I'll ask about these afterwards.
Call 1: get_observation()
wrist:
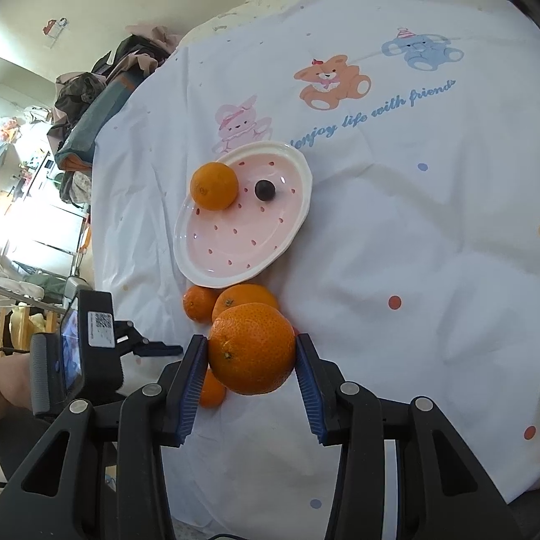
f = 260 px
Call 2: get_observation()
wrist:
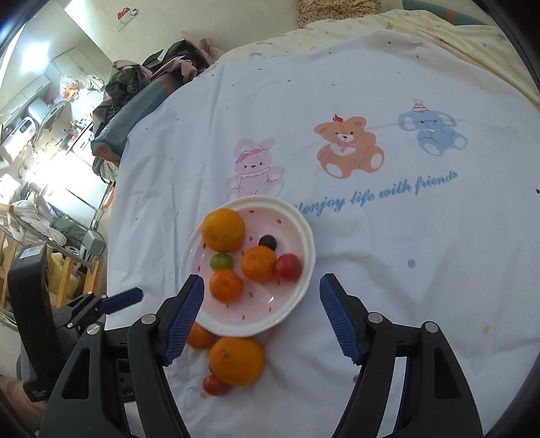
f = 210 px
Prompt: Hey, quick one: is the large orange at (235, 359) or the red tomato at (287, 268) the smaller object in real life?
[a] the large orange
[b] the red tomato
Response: b

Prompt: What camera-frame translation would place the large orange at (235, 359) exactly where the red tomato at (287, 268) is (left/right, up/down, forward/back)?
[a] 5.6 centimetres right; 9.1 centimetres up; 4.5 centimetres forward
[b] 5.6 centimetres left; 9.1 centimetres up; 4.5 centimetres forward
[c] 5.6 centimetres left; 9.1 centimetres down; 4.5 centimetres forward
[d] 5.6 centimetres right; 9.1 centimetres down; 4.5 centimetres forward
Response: a

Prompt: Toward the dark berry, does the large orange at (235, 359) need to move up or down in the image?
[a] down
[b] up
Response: b

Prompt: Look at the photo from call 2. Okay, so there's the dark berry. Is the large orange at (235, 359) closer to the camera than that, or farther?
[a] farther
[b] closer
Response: b

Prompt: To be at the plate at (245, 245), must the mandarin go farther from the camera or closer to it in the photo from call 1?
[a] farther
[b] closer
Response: a

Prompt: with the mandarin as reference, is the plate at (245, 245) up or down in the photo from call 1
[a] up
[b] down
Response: a

